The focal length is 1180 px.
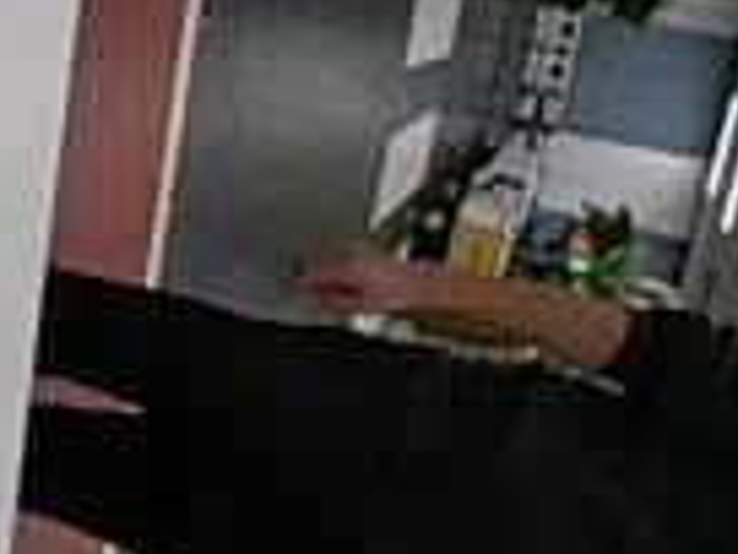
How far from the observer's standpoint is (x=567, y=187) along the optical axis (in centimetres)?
702.7

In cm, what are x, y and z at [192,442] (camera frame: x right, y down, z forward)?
(-19.9, 18.4, 129.7)

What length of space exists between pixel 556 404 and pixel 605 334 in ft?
0.289

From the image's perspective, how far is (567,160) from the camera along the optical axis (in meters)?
6.984

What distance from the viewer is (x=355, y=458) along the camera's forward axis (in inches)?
49.30

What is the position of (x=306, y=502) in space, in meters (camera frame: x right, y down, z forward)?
(-0.071, 0.239, 1.258)

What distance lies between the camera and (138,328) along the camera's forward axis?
4.389ft

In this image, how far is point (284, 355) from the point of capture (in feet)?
4.280

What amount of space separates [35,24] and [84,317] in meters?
0.958

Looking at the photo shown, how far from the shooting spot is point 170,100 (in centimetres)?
297.1

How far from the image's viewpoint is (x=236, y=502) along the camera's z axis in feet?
4.198

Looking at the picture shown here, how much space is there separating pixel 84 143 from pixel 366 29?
2.519 metres

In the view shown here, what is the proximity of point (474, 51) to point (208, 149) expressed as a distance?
380.5 cm

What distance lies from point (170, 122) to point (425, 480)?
1.952 meters

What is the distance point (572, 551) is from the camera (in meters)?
1.202

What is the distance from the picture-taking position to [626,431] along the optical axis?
1.264 meters

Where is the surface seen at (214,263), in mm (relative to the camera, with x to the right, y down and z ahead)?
(-482, -42, 3569)

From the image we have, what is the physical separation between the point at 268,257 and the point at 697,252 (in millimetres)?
3632
